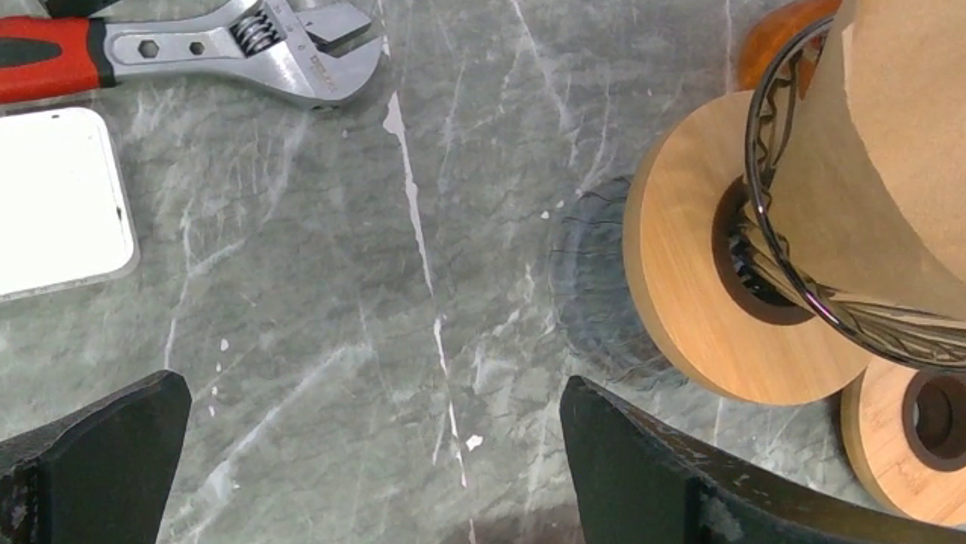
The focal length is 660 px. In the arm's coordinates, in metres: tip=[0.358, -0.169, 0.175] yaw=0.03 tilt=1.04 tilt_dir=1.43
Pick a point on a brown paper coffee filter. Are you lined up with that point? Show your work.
Brown paper coffee filter: pixel (959, 25)
Where the gripper would land, going straight down: (291, 389)
Offset right in the image: about 0.149 m
Offset up in the image: about 0.096 m
Image right, in the arm's axes = (cos(yaw), sin(yaw)) = (cos(0.03), sin(0.03)) = (1.000, 0.030)
Image up, in the arm's axes = (-sin(yaw), cos(yaw)) = (-0.030, 1.000)
Move = offset right * image right + offset up * image up = 0.149 * (1.000, 0.030) + 0.096 * (-0.030, 1.000) = (0.146, 0.100) m
New position = tip + move = (0.358, -0.169) + (0.146, 0.100) = (0.504, -0.069) m
Length of the move = sqrt(0.146^2 + 0.100^2) = 0.177 m
Lined up (within 0.02 m)? 0.177 >= 0.02, so no
